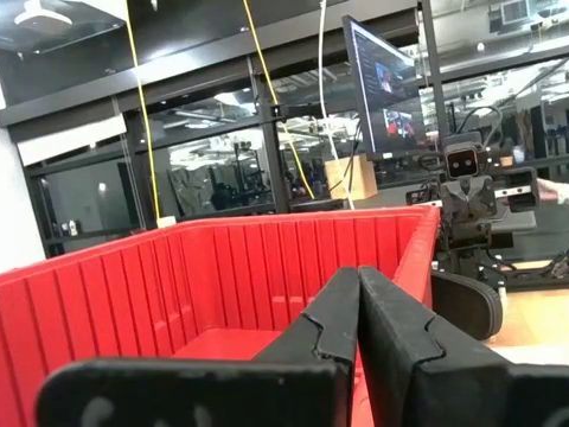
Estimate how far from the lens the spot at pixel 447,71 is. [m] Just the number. 3.18
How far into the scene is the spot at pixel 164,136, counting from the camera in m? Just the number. 4.44
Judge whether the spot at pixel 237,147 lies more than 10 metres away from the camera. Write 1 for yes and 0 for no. 0
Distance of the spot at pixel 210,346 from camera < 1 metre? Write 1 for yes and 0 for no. 1
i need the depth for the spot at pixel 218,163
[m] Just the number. 4.21
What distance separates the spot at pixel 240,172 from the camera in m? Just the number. 4.12
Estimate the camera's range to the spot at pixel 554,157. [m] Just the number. 2.97
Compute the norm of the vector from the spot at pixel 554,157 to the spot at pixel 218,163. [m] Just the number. 3.18
